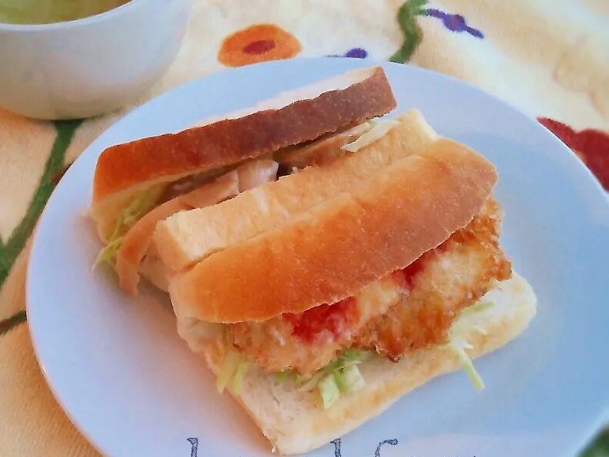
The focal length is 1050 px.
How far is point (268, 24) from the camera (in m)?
0.519
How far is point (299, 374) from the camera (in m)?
0.358
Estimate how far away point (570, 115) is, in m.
0.464
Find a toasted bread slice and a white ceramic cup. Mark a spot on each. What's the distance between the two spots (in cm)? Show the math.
Toasted bread slice: at (378, 372), depth ≈ 36.4 cm
White ceramic cup: at (57, 48), depth ≈ 41.1 cm
Gap in the image plane ≈ 17.0 cm
Depth gap = 41.1 - 36.4 = 4.7 cm
Straight-line distance = sqrt(gap in the image plane^2 + depth gap^2) = sqrt(17.0^2 + 4.7^2) = 17.6 cm
